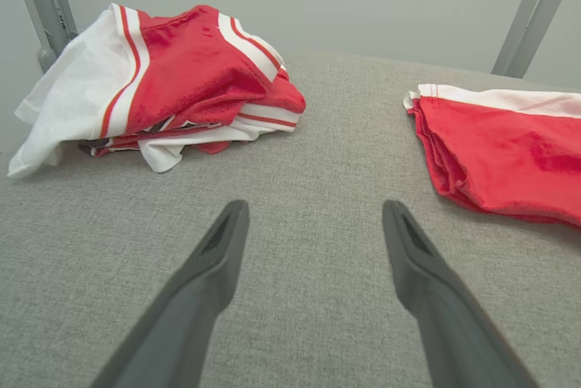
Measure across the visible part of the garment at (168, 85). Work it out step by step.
True span ≈ 19.5 cm
Opposite edges: (32, 91), (288, 81)
Span in pixels = sqrt((288 - 32)^2 + (91 - 81)^2) = 256 px
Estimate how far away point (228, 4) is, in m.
0.711
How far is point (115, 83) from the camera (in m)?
0.228
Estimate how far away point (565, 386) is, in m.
0.157
